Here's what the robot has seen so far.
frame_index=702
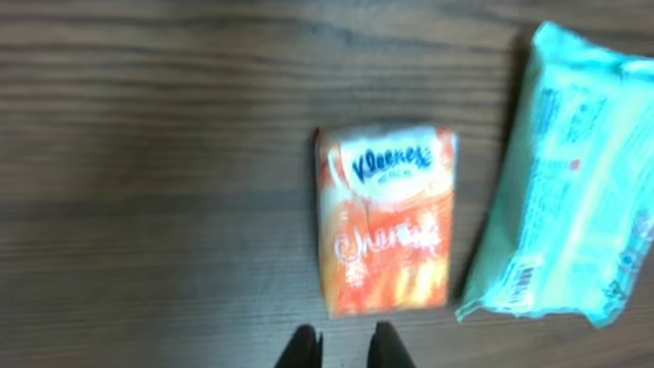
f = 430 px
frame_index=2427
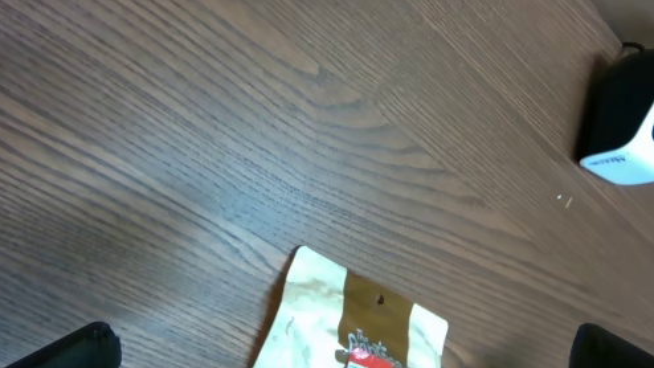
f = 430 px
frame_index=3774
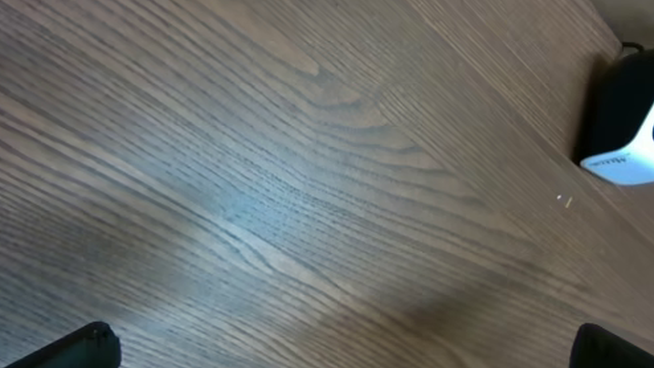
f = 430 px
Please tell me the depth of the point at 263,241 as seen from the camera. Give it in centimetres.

~27.9 cm

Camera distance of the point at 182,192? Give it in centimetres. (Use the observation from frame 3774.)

~25.7 cm

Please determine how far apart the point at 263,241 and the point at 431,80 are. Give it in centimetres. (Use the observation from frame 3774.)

~18.4 cm

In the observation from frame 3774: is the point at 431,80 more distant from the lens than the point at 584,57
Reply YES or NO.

NO

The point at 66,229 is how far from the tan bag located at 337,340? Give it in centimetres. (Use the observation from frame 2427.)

~16.9 cm

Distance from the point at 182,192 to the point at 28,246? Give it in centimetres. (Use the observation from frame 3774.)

~8.1 cm

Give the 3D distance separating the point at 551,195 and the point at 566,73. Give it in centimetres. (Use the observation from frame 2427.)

~12.3 cm

